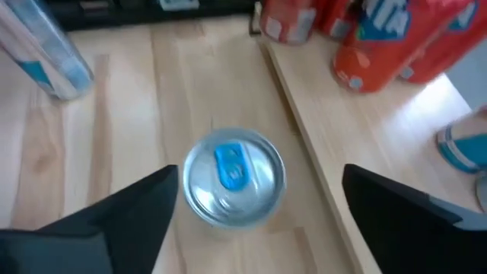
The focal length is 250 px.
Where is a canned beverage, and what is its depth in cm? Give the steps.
Position in the image: (233, 174)
Endpoints: (183, 178), (284, 178)
Size in pixels = 284 - 183 = 101 px
True size ~ 5.0 cm
Depth = focal length * true size / size in pixels = 250 * 5.0 / 101 = 12.4 cm
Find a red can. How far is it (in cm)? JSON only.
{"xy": [466, 33], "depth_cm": 20.7}
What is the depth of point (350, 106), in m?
0.257
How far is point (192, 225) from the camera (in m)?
0.235
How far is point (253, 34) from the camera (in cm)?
34.9
